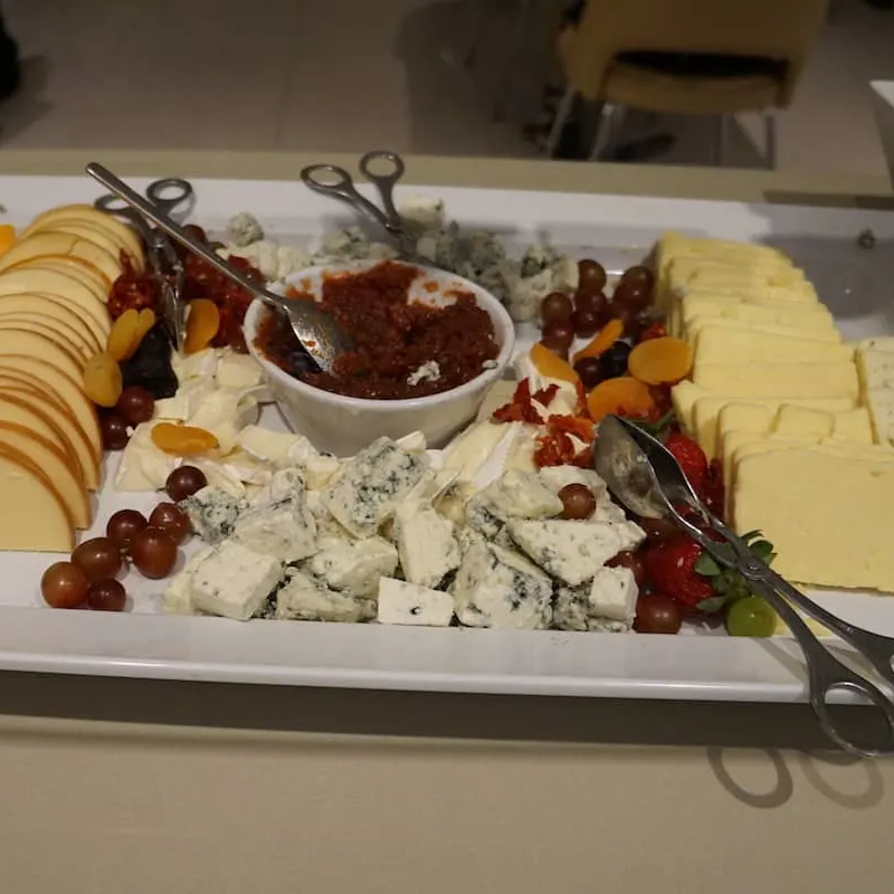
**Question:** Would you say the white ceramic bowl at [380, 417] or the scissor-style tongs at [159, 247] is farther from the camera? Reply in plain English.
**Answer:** Farther: the scissor-style tongs

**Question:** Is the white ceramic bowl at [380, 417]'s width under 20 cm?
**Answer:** Yes

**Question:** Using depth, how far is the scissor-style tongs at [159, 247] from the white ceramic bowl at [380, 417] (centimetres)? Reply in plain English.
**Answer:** Best guess: 18.3 cm.

